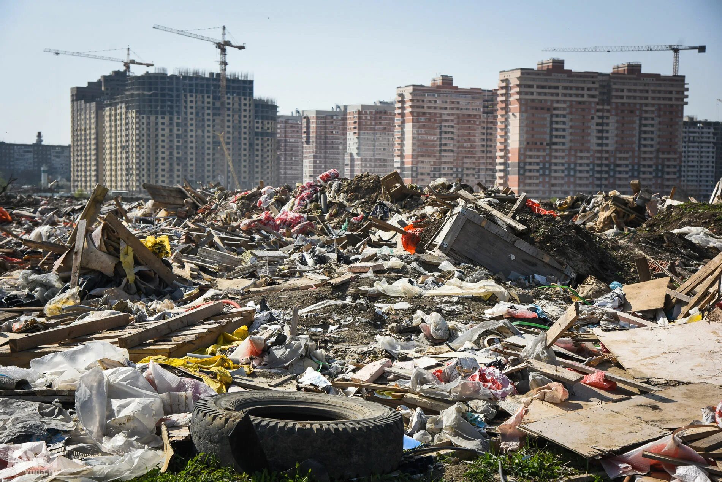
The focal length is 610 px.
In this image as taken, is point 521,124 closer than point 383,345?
No

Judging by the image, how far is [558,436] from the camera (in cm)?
373

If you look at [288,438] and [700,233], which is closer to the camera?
[288,438]

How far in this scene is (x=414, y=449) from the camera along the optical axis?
3.90 meters

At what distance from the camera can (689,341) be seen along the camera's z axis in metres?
5.36

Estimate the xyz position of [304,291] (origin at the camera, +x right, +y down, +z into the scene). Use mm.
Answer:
(-782, 705, 8570)

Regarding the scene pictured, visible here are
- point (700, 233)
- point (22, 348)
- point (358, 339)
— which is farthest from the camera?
point (700, 233)

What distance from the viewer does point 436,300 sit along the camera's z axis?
788 cm

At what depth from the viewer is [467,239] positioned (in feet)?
34.0

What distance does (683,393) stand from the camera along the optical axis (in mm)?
4527

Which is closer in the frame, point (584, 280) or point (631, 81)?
point (584, 280)

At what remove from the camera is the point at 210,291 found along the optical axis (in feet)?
28.7

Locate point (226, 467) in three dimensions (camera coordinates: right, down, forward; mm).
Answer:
(-733, 1233, 3344)

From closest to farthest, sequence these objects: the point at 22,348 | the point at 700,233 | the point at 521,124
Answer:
1. the point at 22,348
2. the point at 700,233
3. the point at 521,124

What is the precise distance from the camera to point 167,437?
3.59m

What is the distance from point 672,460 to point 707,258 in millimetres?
10611

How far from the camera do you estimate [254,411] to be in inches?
150

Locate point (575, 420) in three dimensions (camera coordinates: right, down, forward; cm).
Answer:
(138, 116, 397)

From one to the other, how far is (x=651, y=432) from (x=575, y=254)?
7188mm

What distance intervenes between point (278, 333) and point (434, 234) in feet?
19.0

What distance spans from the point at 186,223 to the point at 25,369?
1178cm

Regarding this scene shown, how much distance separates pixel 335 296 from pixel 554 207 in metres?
13.1

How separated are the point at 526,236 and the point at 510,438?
7050mm
